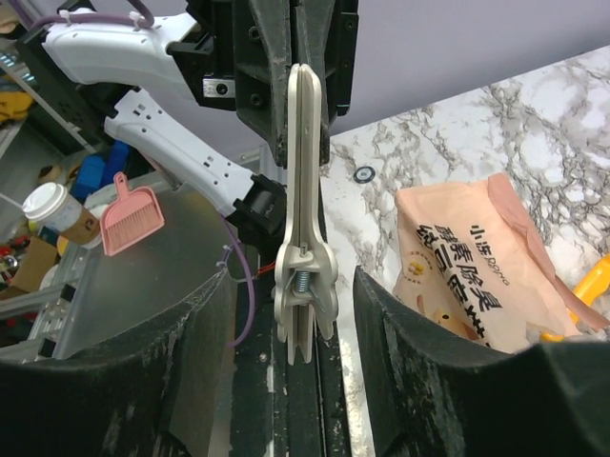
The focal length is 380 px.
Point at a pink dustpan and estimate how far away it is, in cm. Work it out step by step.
Position in the image: (132, 217)
Edge pixels: (100, 222), (153, 193)
Size in the image = √((153 − 100)² + (222 − 193)²) = 60 px
Real size ≈ 13.8 cm
Depth = focal length × real size / size in the image = 380 × 13.8 / 60 = 87.4 cm
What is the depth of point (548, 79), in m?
0.654
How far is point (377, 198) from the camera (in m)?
0.633
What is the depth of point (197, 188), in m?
0.516
